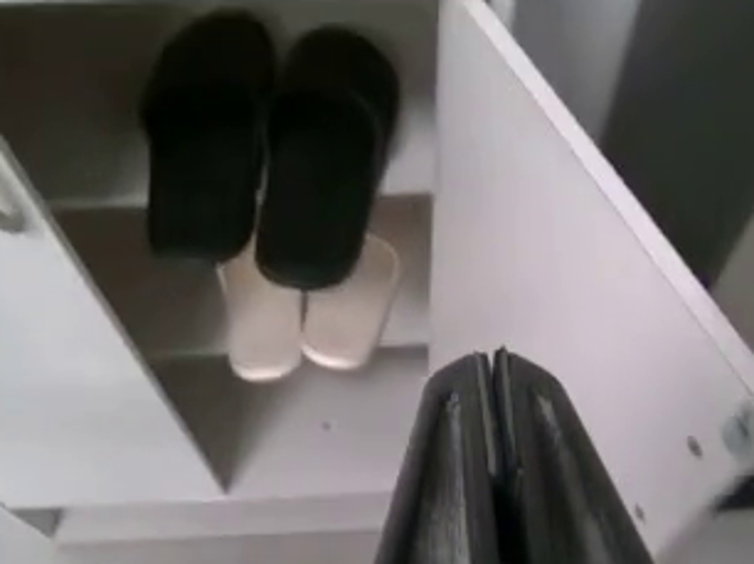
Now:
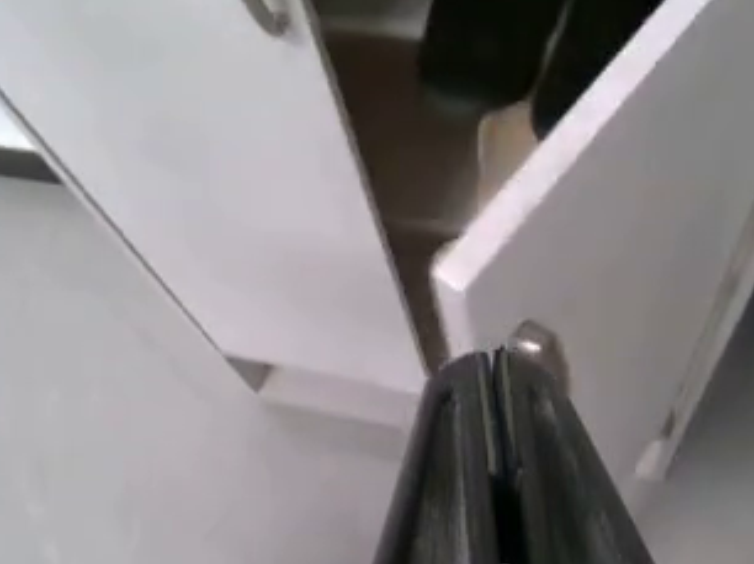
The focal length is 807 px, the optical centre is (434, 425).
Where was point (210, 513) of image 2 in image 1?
out of view
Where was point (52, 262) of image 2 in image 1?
out of view
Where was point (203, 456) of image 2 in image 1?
out of view
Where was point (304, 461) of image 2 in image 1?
out of view
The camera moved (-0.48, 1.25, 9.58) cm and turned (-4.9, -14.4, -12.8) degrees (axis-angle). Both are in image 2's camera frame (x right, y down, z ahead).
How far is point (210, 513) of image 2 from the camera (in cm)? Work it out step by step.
Match in image 1: out of view, so can't triangulate
Depth by eye ≈ 112.3 cm
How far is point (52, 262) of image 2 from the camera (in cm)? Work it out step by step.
Match in image 1: out of view, so can't triangulate
Depth by eye ≈ 131.2 cm
